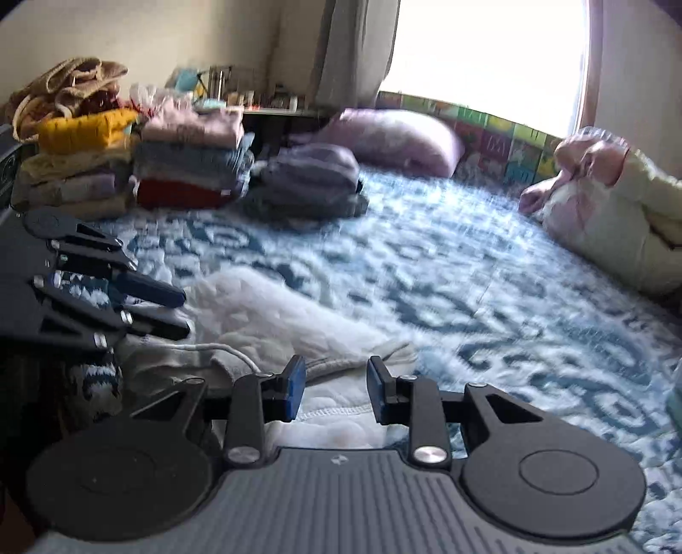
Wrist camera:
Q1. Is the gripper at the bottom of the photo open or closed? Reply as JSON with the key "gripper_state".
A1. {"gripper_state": "open"}

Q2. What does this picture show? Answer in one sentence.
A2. A robot gripper is over a bed with a blue-and-white patterned cover, with a crumpled pale garment in front of it, stacks of folded clothes on the left and a bright window behind.

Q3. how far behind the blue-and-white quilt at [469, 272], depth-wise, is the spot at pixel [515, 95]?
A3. 876 mm

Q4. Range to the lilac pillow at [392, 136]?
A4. 1252 mm

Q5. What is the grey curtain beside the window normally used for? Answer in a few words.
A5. Blocking light and giving privacy

